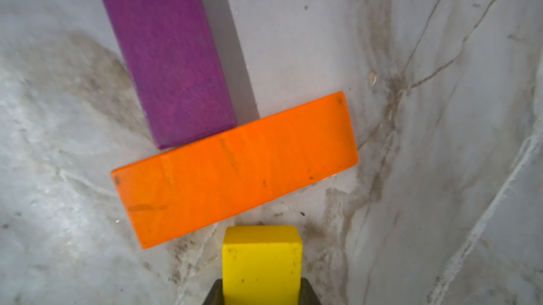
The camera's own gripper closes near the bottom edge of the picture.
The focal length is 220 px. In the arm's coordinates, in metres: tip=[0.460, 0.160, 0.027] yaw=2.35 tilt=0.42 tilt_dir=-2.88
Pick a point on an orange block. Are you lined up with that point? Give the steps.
Orange block: at (234, 169)
Spot straight below the gripper: (263, 290)
Offset right in the image ≈ -0.012 m
Offset up in the image ≈ 0.051 m
Image right, in the arm's axes = (cos(yaw), sin(yaw)) = (cos(2.35), sin(2.35)) = (-0.703, 0.711)
Image up, in the arm's axes = (-sin(yaw), cos(yaw)) = (-0.711, -0.703)
Move = offset right × image right + offset up × image up = -0.012 × (-0.703, 0.711) + 0.051 × (-0.711, -0.703) = (-0.028, -0.044) m
Target = tip + move = (0.460, 0.160) + (-0.028, -0.044) = (0.432, 0.116) m
Length of the move = √((-0.028)² + (-0.044)²) = 0.052 m
Lined up (within 0.02 m)? 0.052 ≥ 0.02, so no
